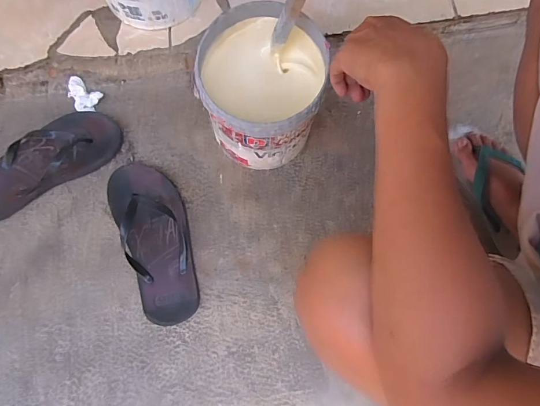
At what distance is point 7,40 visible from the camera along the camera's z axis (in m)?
0.57

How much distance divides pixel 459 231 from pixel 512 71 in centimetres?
64.3

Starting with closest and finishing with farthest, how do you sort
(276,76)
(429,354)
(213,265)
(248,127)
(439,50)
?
(429,354), (439,50), (248,127), (276,76), (213,265)

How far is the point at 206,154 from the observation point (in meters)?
0.60

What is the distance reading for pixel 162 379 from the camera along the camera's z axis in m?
0.53

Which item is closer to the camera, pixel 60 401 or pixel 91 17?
pixel 60 401

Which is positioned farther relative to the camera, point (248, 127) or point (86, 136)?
point (86, 136)

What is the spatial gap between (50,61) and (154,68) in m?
0.17

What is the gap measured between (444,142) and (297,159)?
0.40 metres

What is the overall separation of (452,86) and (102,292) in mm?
731

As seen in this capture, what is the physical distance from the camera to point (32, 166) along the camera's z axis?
0.58 m

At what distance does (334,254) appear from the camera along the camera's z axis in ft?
0.86

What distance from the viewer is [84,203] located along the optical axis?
580 millimetres

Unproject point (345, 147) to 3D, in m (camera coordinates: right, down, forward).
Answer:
(0.137, -0.100, 0.618)

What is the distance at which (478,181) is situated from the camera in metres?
0.58

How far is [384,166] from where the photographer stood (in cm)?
22.8

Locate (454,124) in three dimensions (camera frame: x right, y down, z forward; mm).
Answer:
(336, -142, 627)

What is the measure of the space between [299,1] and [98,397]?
24.29 inches

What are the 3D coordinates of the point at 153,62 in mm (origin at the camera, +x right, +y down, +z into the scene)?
(-200, -242, 587)

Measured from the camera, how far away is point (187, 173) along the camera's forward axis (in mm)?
597

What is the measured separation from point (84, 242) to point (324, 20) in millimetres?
559

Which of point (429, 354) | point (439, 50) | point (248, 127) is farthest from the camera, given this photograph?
point (248, 127)

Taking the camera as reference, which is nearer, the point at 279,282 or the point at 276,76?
the point at 276,76
